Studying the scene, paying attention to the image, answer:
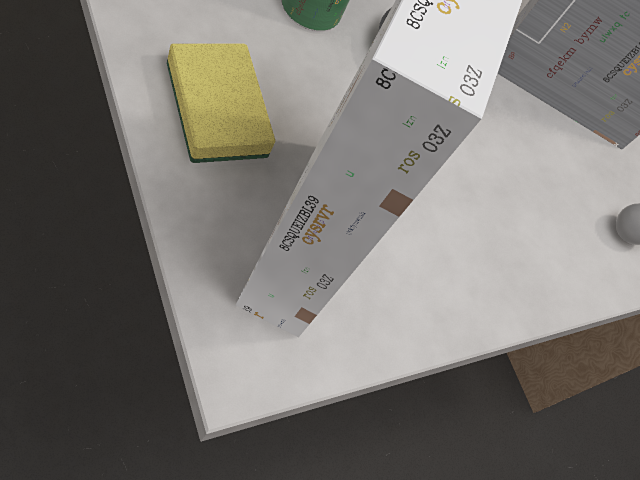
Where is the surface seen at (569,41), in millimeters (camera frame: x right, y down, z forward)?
(256, -204, 736)

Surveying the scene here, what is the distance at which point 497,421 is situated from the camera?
1672 mm

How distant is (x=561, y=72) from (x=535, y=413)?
114.6 centimetres

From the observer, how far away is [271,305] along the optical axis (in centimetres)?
55.3

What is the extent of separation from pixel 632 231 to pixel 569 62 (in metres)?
0.19

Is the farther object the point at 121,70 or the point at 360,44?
the point at 360,44

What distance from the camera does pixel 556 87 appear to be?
0.78m

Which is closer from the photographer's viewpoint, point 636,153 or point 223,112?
point 223,112

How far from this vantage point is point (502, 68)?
795 millimetres

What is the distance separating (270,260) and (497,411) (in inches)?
52.16

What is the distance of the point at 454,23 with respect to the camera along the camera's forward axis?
1.162 ft

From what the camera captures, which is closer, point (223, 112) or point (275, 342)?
point (275, 342)

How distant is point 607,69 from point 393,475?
1053 mm

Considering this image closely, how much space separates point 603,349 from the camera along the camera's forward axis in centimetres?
147.9

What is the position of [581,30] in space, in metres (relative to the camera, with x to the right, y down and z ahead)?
(0.263, -0.211, 0.722)

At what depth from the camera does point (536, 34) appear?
2.447 ft

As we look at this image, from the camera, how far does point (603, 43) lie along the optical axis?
72.2 cm

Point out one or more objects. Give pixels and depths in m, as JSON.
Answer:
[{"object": "sponge", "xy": [219, 102], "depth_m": 0.631}]
